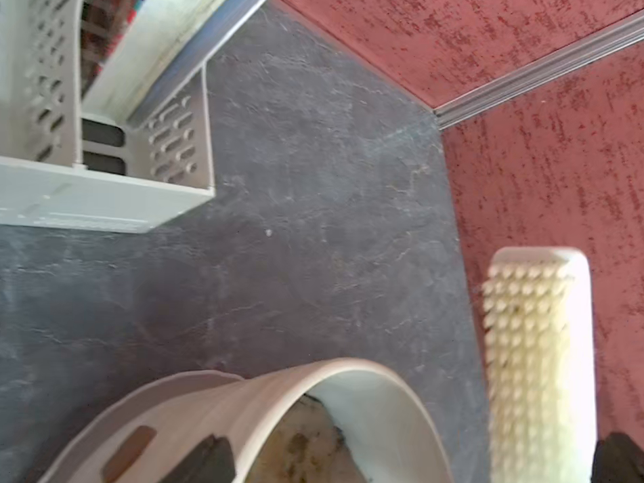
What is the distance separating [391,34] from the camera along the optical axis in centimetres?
68.7

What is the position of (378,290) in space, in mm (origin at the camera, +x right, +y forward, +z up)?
(77, 595, -58)

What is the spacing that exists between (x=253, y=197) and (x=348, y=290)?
15.7 cm

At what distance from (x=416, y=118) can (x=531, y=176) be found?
0.787 ft

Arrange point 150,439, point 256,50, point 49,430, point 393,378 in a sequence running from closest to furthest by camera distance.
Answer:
point 150,439
point 393,378
point 49,430
point 256,50

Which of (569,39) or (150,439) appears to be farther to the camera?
(569,39)

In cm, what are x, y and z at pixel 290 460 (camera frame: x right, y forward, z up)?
(-1.6, 30.3, -12.5)

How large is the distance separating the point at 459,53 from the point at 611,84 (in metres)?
0.28

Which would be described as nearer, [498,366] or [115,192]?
[498,366]

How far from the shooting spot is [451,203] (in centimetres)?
82.6

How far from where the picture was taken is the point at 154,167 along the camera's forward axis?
37.9 centimetres

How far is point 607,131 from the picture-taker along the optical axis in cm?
70.4

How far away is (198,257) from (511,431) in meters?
0.32

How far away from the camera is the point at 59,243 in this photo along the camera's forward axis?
0.34m

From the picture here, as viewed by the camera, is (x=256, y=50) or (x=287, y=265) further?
(x=256, y=50)

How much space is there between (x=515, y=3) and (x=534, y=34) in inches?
4.11

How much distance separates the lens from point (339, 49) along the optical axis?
2.141 feet

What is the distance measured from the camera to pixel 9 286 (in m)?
0.32

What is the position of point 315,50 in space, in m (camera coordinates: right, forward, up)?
(-0.005, 0.613, 0.243)

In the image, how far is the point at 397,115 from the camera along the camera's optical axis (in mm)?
740

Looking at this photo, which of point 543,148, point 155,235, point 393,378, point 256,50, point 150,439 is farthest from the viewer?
point 543,148

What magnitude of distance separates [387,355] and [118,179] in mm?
392

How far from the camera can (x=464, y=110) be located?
0.89 m
